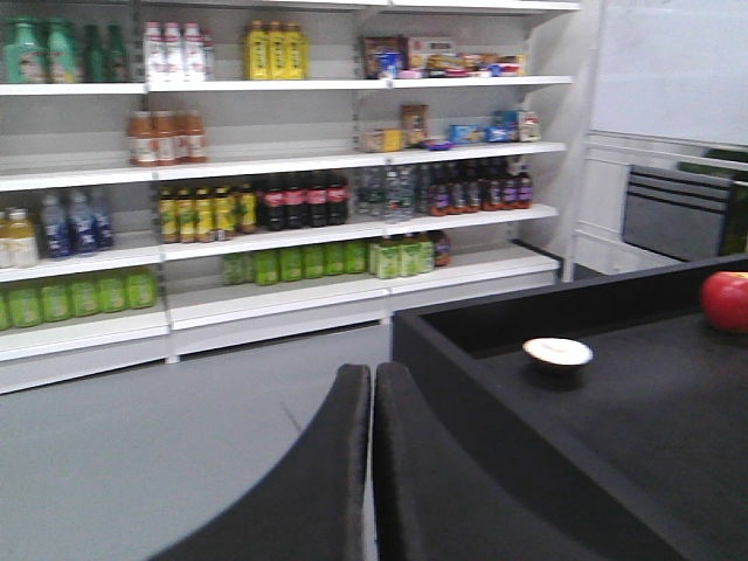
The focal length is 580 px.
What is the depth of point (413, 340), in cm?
69.1
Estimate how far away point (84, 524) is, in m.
1.432
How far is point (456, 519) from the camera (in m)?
0.066
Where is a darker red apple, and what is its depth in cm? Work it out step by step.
Position in the image: (726, 286)
Edges: (724, 271), (724, 330)
Span in pixels = 330 − 271 = 59 px
Real span ≈ 8.4 cm
Depth = focal length × real span ÷ span in pixels = 580 × 8.4 ÷ 59 = 82.6 cm
